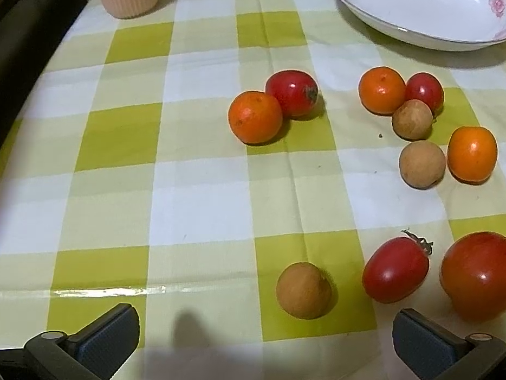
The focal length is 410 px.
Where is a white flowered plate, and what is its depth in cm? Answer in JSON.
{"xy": [425, 0], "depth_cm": 32.8}
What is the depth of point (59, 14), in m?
0.34
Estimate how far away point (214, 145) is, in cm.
24.3
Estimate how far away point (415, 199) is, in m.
0.22
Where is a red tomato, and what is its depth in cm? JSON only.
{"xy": [481, 277], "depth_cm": 16.2}
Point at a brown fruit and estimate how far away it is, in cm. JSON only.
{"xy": [304, 291], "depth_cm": 17.1}
